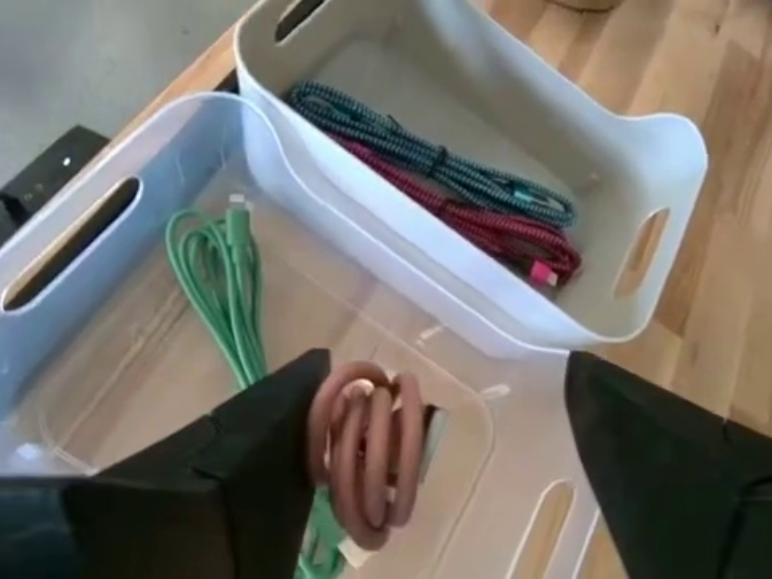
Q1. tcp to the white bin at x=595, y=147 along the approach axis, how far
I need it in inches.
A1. 7.9 inches

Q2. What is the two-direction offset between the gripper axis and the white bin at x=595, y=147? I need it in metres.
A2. 0.094 metres to the right and 0.034 metres up

